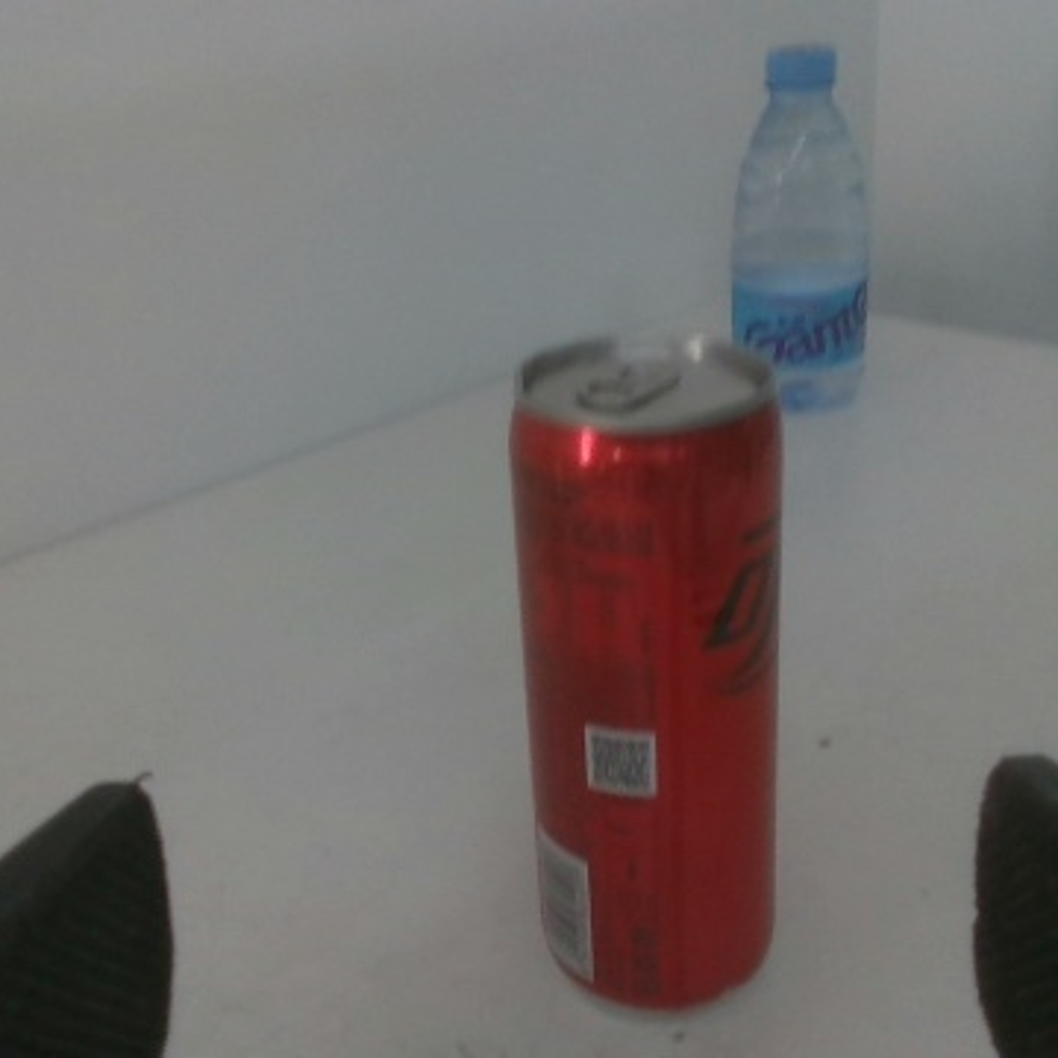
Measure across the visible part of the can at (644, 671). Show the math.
True size ≈ 5.1 cm
Edges: (527, 671), (774, 671)
Apparent size = 774 − 527 = 247 px
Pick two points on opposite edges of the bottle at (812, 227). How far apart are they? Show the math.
True size ≈ 6.0 cm
Edges: (736, 227), (865, 227)
Apparent size = 865 − 736 = 129 px
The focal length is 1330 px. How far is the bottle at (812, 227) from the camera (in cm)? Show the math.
Depth = focal length × true size ÷ apparent size = 1330 × 6.0 ÷ 129 = 61.9 cm
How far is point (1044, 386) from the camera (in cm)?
66.6
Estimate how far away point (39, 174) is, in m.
0.553
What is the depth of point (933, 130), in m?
0.868
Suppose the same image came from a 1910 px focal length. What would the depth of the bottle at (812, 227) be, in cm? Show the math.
Depth = focal length × true size ÷ apparent size = 1910 × 6.0 ÷ 129 = 88.8 cm
